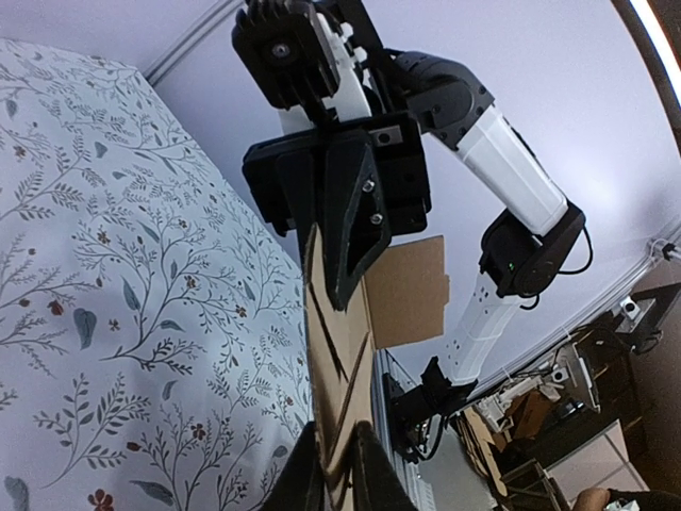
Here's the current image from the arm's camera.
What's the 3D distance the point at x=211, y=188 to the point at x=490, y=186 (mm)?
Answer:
around 411 millimetres
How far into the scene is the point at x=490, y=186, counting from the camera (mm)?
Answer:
around 326 millimetres
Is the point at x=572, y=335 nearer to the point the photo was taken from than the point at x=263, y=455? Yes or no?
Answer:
no
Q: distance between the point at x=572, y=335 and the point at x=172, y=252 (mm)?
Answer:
around 916 millimetres
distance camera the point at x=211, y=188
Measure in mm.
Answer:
around 544 millimetres
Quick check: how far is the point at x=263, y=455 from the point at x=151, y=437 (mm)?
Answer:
around 114 millimetres
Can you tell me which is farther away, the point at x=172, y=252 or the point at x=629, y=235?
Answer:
the point at x=629, y=235
